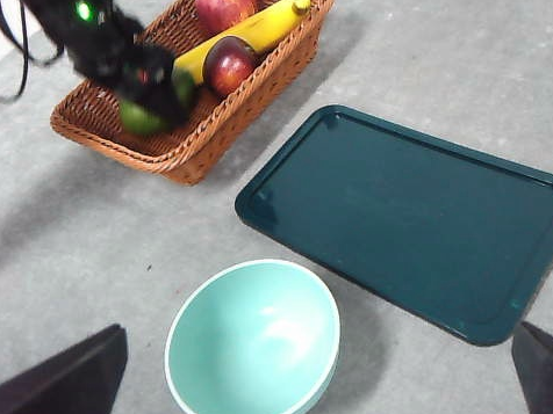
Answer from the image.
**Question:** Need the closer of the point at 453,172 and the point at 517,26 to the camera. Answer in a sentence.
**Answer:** The nearer to the camera, of the point at 453,172 and the point at 517,26, is the point at 453,172.

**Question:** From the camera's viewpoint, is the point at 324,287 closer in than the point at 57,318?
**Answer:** yes

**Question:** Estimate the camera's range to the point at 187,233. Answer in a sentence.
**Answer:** In this image, the depth of the point at 187,233 is roughly 19.4 inches.

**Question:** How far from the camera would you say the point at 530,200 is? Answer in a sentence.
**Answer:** The point at 530,200 lies at roughly 16.1 inches from the camera.

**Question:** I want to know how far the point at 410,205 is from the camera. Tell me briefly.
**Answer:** The depth of the point at 410,205 is 17.3 inches.

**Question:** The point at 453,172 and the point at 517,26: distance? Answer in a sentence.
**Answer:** Measured in 3D, the distance from the point at 453,172 to the point at 517,26 is 8.5 inches.

